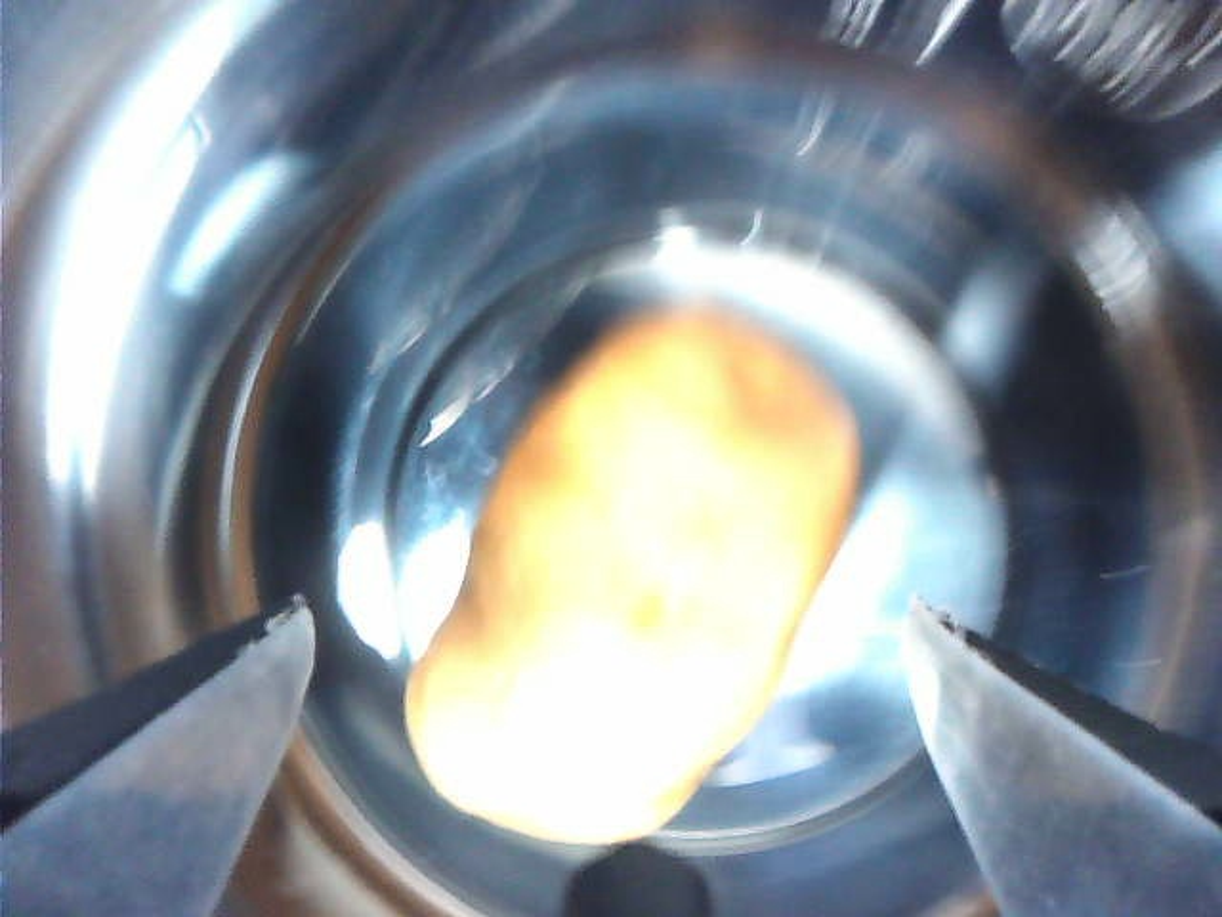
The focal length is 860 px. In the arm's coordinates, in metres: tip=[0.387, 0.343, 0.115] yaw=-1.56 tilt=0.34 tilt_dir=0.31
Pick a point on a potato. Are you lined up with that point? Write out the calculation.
Potato: at (659, 530)
Spot straight below the gripper: (625, 622)
Error right in the picture ≈ 0.006 m
Error up in the picture ≈ 0.016 m
Picture right, in the arm's axes = (cos(yaw), sin(yaw)) = (cos(-1.56), sin(-1.56)) = (0.011, -1.000)
Picture up, in the arm's axes = (-sin(yaw), cos(yaw)) = (1.000, 0.011)
Move = error right × picture right + error up × picture up = 0.006 × (0.011, -1.000) + 0.016 × (1.000, 0.011) = (0.016, -0.006) m
Target = tip + move = (0.387, 0.343) + (0.016, -0.006) = (0.403, 0.337) m
Distance to move = √(0.016² + (-0.006)²) = 0.017 m
Lined up (within 0.02 m)? 0.017 < 0.02, so yes
